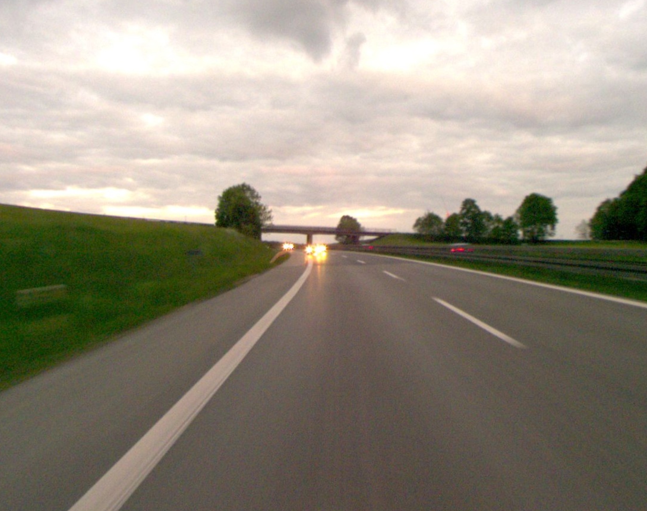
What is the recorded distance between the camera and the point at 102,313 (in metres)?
11.0

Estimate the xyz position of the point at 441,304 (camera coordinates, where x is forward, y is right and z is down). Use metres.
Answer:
(13.36, 2.97, 1.20)

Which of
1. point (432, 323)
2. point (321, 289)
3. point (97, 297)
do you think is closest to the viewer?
point (432, 323)

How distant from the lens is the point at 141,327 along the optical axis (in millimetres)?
10824

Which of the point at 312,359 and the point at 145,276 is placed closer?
the point at 312,359

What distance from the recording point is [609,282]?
16.2m

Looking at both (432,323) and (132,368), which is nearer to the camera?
(132,368)

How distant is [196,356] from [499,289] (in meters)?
10.9

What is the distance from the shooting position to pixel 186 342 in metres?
9.54

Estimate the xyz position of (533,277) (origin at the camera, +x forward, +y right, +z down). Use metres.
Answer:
(19.14, 7.57, 0.78)

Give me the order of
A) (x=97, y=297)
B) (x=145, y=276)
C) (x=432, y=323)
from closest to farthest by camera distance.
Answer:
(x=432, y=323) → (x=97, y=297) → (x=145, y=276)

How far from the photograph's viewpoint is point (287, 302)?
15.1 m

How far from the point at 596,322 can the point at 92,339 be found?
904cm

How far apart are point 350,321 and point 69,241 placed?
11.3m

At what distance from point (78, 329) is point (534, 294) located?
36.9ft

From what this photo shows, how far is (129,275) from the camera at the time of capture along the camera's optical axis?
16.7 meters

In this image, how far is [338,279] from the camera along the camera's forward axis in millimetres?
22810

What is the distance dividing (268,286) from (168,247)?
873 centimetres

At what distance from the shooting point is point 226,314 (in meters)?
13.1

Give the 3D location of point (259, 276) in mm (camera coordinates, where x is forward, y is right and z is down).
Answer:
(27803, -3176, 1036)

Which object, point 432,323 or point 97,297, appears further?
point 97,297

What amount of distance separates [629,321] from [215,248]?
27263 mm

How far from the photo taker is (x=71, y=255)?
15.6 m
